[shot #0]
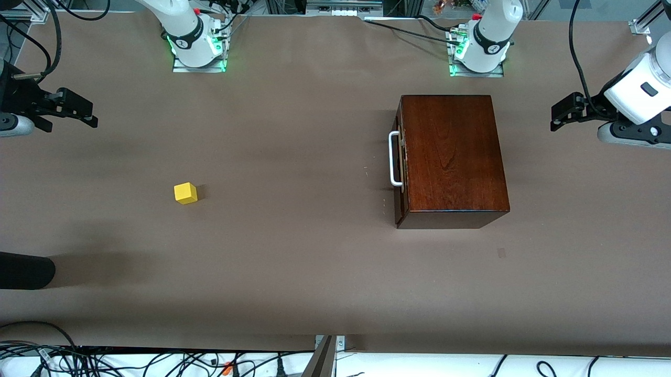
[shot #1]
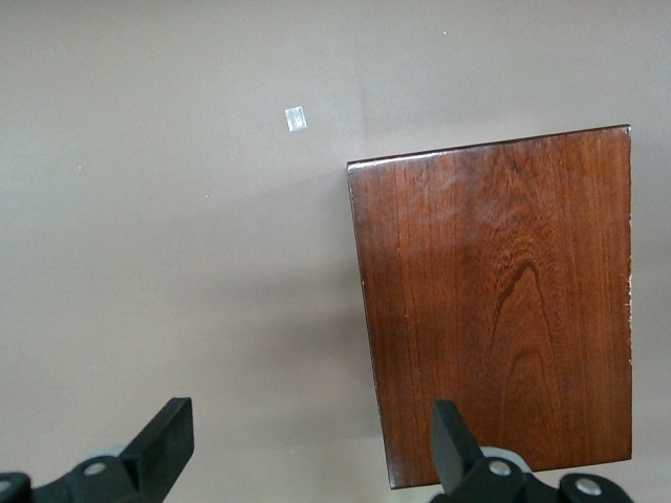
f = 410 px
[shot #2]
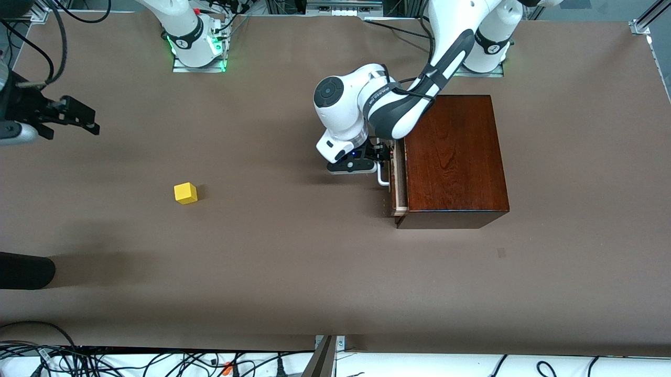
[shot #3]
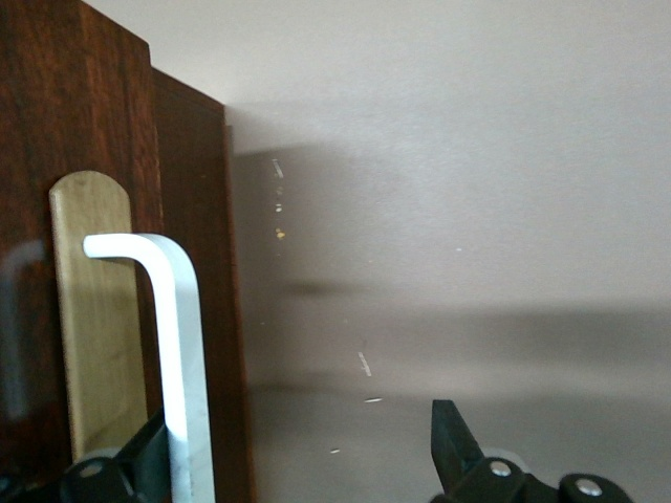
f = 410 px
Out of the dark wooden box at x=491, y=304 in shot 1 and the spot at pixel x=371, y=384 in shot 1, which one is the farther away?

It would be the spot at pixel x=371, y=384 in shot 1.

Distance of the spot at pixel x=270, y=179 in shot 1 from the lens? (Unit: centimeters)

About 57.4 centimeters.

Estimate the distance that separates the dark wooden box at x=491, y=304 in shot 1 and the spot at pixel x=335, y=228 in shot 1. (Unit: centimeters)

approx 26.4 centimeters

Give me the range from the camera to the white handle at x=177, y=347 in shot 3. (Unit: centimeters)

Depth: 12.1 centimeters.

